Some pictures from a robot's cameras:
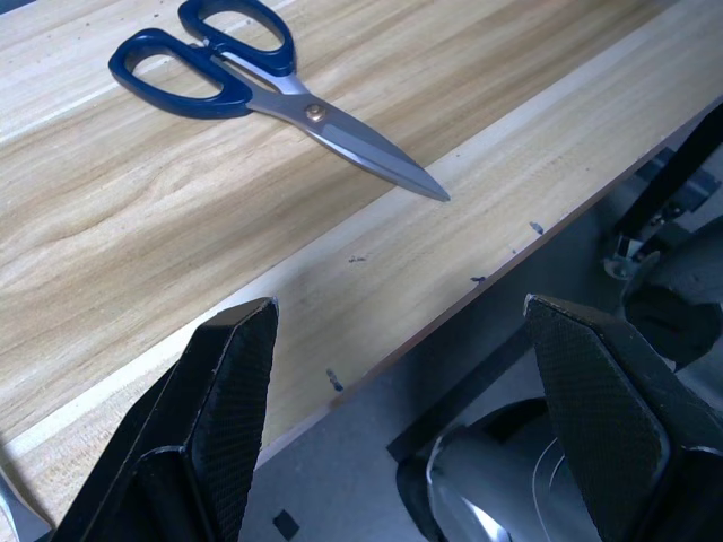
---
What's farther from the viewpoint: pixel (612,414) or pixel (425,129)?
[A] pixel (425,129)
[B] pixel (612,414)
A

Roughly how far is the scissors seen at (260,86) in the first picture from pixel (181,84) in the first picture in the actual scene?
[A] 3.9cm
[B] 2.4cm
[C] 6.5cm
A

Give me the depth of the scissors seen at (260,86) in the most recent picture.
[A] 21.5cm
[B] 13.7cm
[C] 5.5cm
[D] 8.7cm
A

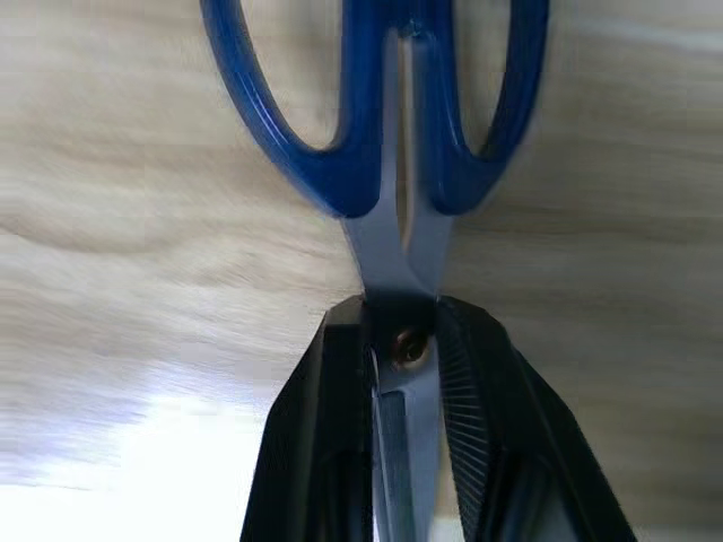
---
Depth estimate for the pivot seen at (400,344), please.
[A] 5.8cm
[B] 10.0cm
B

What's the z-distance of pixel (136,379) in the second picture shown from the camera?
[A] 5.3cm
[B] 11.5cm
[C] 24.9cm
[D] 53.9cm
B

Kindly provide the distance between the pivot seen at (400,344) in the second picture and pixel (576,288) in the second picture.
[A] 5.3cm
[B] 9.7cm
A

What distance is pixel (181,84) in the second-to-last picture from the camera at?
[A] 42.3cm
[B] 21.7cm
B

